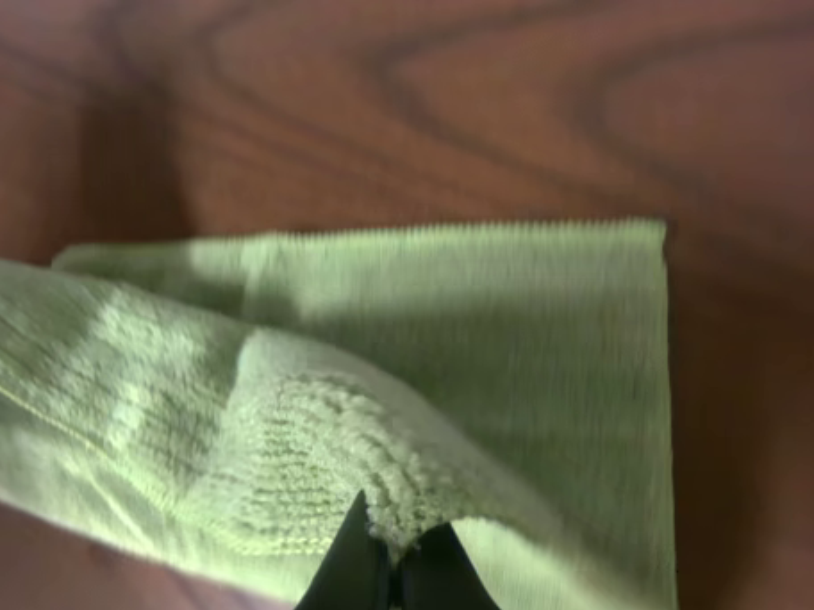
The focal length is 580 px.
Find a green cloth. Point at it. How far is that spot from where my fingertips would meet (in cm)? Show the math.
Where the fingertips would meet: at (386, 530), depth ≈ 9.5 cm
Green cloth: at (184, 412), depth ≈ 21.6 cm
Forward = object depth − fingertip depth = 21.6 − 9.5 = 12.1 cm
Right of the fingertips ≈ -7.5 cm
Down from the fingertips ≈ 0.0 cm
Straight-line distance = √(forward² + right² + down²) = √(12.1² + (-7.5)² + 0.0²) = 14.2 cm
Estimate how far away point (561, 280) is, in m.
0.192
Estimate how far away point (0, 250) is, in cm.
33.3
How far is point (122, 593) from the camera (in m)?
0.243
